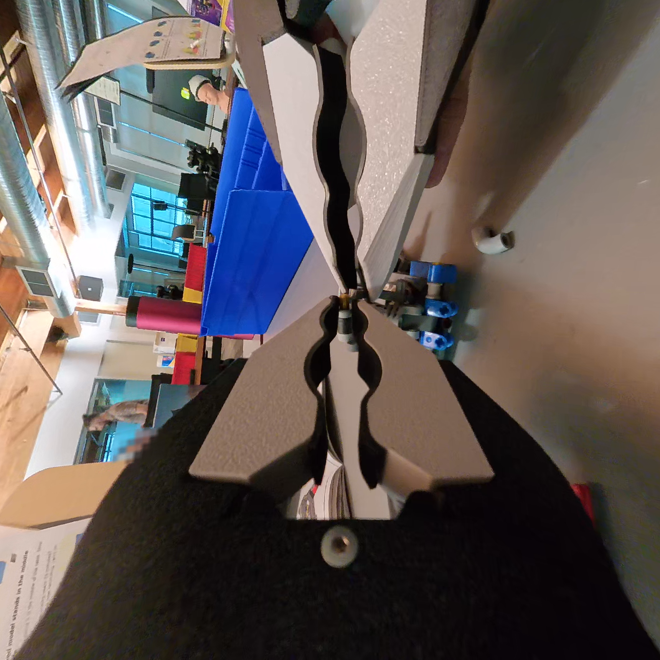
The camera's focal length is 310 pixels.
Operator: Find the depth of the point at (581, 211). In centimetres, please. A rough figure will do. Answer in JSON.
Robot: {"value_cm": 11}
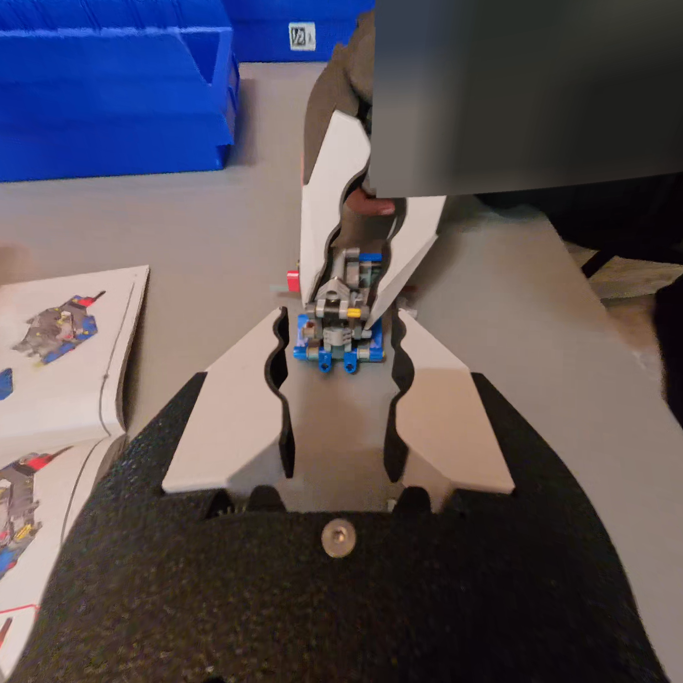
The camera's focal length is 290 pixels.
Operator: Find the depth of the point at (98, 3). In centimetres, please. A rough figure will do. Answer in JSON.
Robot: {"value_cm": 31}
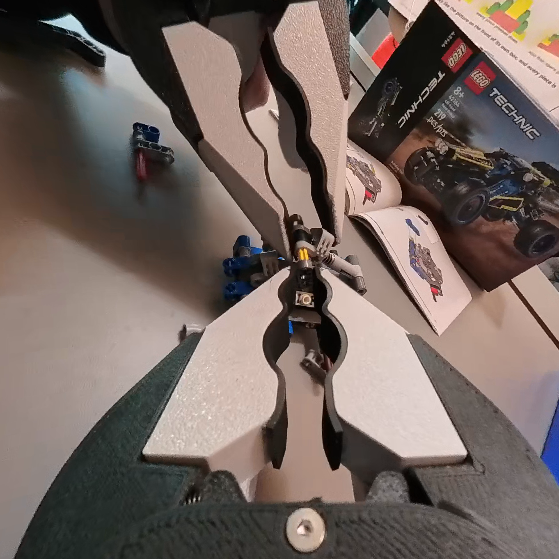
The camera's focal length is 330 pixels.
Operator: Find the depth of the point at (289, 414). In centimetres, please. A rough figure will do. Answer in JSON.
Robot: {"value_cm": 17}
